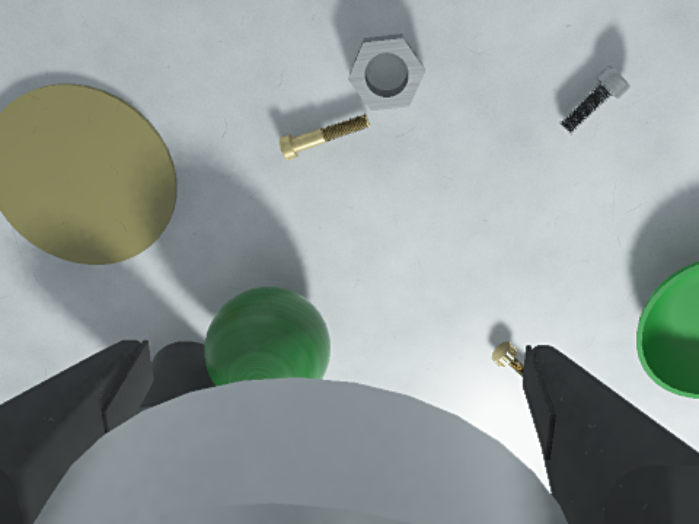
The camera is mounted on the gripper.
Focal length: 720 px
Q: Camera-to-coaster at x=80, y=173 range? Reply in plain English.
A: 37.9 cm from the camera.
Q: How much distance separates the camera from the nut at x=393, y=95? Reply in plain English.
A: Looks like 34.4 cm.
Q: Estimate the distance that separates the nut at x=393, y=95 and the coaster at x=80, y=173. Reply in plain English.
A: Roughly 16.9 cm in a straight line.
